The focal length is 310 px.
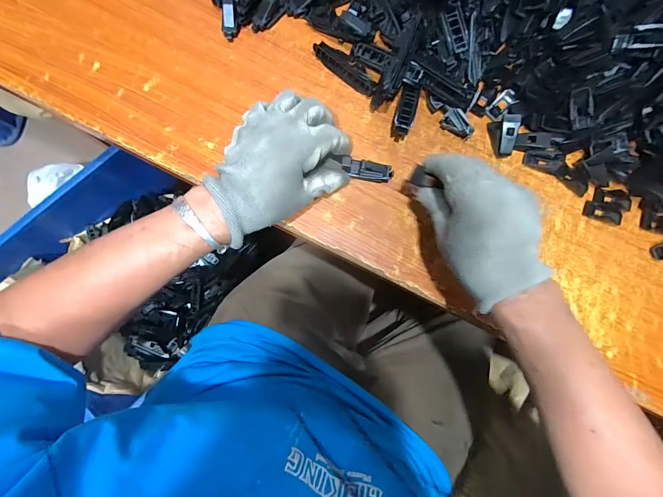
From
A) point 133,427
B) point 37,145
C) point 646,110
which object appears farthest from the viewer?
point 37,145

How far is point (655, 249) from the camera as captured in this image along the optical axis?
0.345m

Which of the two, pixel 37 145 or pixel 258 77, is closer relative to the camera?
pixel 258 77

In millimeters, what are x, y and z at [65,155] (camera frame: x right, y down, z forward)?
(-865, -303, 1005)

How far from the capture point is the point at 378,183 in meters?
0.333

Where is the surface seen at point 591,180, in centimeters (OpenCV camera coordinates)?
(28.6, -7.5, 34.2)

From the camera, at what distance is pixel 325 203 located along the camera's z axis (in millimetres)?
326

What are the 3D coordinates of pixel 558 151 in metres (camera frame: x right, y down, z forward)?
(0.248, -0.106, 0.339)

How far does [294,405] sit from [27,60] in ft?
1.465

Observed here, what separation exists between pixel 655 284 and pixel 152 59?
598 millimetres

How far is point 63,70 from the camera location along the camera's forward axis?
32.5cm

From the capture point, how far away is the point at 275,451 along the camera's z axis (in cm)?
23.1

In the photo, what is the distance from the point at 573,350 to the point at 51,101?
52.7cm

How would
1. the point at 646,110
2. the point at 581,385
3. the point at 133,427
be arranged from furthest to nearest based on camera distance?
the point at 646,110
the point at 581,385
the point at 133,427

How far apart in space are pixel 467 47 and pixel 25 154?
47.80 inches

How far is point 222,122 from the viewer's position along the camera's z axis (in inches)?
12.98

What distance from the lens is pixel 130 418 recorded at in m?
0.212

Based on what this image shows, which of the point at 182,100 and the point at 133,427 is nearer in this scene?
the point at 133,427

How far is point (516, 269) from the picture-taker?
0.756 feet

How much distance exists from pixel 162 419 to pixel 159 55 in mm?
353

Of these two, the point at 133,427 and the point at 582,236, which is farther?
the point at 582,236

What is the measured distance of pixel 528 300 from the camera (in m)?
0.232

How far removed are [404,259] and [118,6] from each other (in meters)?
0.411
